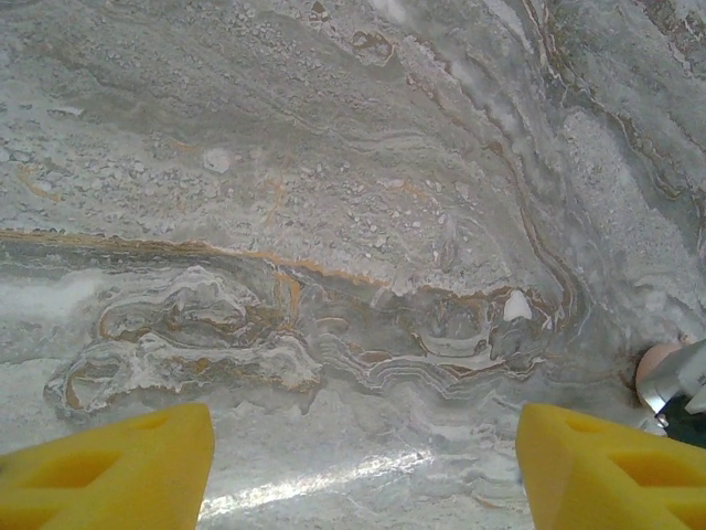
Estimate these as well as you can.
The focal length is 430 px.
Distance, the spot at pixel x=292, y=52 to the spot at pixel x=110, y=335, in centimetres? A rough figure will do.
14 cm.

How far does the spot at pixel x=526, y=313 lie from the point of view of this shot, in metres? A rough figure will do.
0.25 m.

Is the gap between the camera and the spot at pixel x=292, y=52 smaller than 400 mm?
Yes.

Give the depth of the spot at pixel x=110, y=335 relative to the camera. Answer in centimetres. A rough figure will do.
16 cm.

